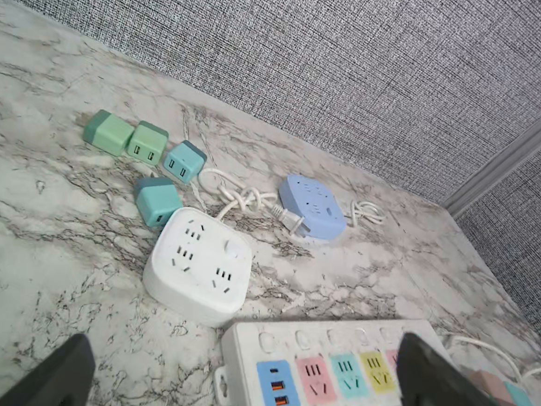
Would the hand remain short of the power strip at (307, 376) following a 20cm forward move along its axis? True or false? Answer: False
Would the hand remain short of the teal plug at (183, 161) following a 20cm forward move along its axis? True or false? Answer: True
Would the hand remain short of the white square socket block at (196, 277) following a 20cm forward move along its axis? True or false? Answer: False
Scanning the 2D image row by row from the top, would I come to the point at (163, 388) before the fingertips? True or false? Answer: False.
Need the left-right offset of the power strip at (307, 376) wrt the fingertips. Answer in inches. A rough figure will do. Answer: 2in right, approximately.
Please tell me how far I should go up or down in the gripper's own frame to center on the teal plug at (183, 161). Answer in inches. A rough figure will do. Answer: The up/down move of the end effector in its own frame that lines it up with the teal plug at (183, 161) is 3in down.
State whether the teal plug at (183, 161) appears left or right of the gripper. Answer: It's left for the teal plug at (183, 161).
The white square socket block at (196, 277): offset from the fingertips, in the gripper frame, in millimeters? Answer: It's 38mm left, 116mm down and 145mm forward in the gripper's frame.
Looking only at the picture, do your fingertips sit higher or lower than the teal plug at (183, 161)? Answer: In the picture, the fingertips appear lower than the teal plug at (183, 161).
